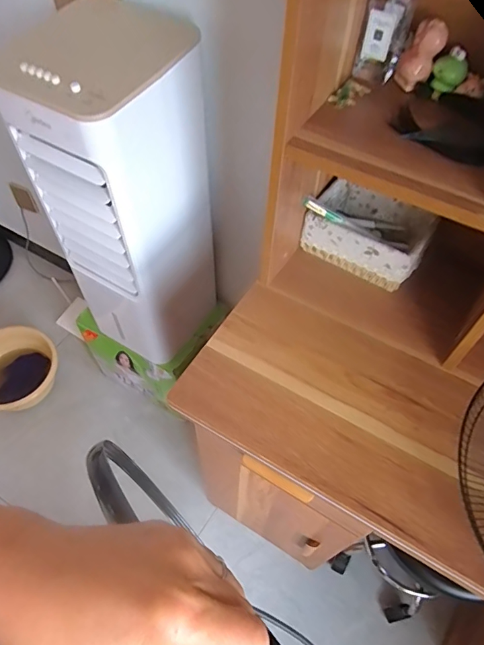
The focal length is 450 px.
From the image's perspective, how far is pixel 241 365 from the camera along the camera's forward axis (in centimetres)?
69.7

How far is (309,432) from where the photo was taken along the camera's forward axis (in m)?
0.633

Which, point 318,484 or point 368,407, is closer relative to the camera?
point 318,484

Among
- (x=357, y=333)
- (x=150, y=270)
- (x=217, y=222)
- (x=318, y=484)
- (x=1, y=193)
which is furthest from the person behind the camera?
(x=1, y=193)

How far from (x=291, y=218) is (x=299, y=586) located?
93.7 centimetres

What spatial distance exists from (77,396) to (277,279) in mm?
931

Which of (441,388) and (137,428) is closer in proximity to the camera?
(441,388)

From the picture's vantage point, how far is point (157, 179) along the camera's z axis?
839 mm

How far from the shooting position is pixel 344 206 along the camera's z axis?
2.789ft

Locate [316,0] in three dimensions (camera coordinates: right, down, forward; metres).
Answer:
(0.070, -0.307, 0.515)

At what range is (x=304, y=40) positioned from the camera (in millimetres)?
528

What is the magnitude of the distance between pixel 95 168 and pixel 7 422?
0.989 meters

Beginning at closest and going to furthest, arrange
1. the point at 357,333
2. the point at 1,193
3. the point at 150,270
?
1. the point at 357,333
2. the point at 150,270
3. the point at 1,193

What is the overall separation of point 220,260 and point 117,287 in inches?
14.09

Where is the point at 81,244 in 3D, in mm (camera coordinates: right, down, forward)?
(-341, -158, 980)

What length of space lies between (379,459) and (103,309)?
1.052 metres

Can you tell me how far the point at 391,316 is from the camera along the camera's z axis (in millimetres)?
748

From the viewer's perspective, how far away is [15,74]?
28.68 inches

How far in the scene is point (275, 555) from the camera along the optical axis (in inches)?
45.50

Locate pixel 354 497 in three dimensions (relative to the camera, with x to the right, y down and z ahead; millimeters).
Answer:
(148, 232, 573)

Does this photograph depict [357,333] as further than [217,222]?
No

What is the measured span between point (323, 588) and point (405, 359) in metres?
0.765

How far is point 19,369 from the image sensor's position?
4.845 feet
